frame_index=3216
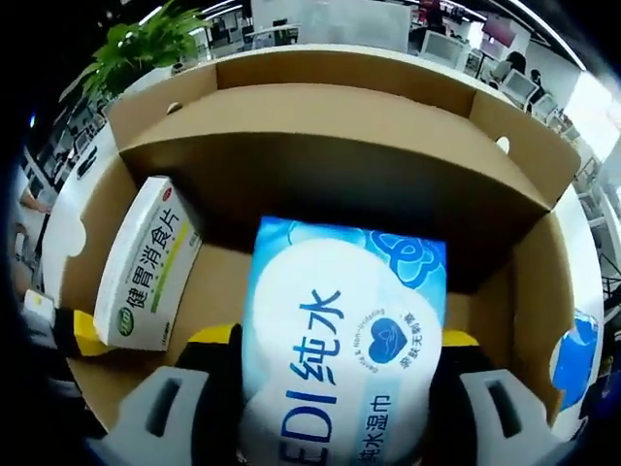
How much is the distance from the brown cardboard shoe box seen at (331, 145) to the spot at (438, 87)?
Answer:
17.2 centimeters
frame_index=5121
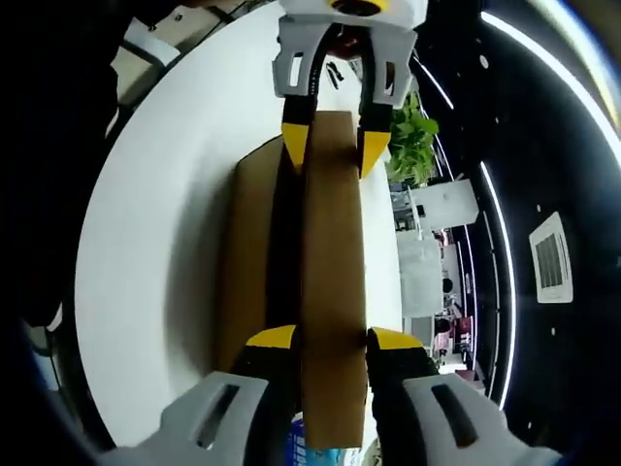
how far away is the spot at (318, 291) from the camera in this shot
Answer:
12.3 centimeters
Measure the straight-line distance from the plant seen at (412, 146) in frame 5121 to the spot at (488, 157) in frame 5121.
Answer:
416.3 centimeters
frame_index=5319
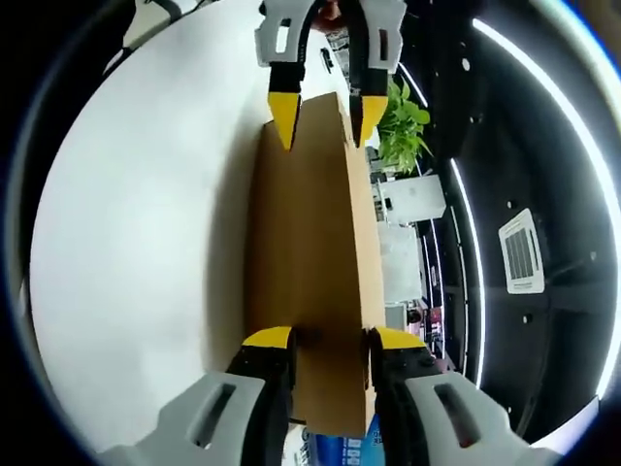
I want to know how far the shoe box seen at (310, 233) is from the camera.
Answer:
13.6 centimeters
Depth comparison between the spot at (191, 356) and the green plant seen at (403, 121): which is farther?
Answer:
the green plant seen at (403, 121)
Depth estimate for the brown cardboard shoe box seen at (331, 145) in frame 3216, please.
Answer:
7.1 centimeters
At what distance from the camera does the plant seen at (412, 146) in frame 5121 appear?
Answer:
62.1 centimeters
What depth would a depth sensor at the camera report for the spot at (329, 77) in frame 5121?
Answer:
67.7 centimeters
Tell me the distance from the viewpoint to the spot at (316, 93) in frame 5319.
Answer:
44.4 centimeters
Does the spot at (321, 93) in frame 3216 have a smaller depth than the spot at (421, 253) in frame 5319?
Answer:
yes
